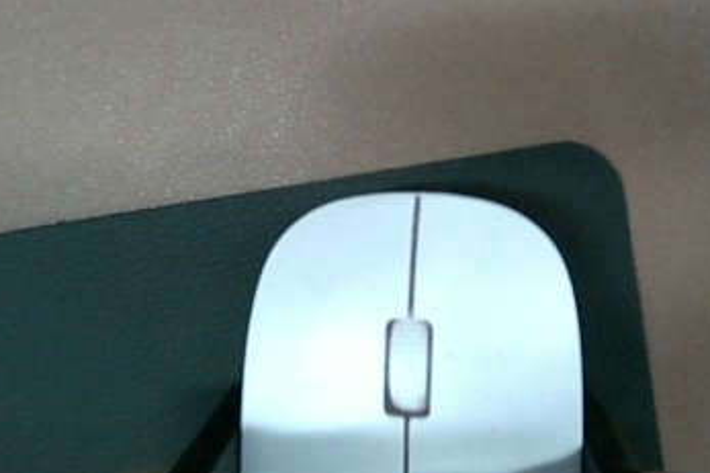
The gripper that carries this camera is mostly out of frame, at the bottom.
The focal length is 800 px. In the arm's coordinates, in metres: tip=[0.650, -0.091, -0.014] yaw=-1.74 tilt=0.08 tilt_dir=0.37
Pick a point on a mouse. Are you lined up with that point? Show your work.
Mouse: pixel (414, 398)
Going straight down, the gripper lands at: (415, 452)
Gap right in the image ≈ 0.004 m
Gap up in the image ≈ 0.023 m
Image right, in the arm's axes = (cos(yaw), sin(yaw)) = (cos(-1.74), sin(-1.74)) = (-0.168, -0.986)
Image up, in the arm's axes = (-sin(yaw), cos(yaw)) = (0.986, -0.168)
Move = gap right × image right + gap up × image up = 0.004 × (-0.168, -0.986) + 0.023 × (0.986, -0.168) = (0.022, -0.008) m
Goal = tip + move = (0.650, -0.091) + (0.022, -0.008) = (0.672, -0.099) m
Distance to move = √(0.022² + (-0.008)²) = 0.023 m
Lined up (within 0.02 m)? 0.023 ≥ 0.02, so no
